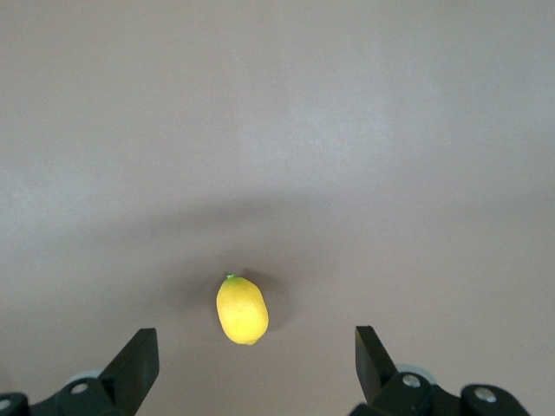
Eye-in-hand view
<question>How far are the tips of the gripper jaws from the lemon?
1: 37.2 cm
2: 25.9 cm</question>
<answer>2</answer>
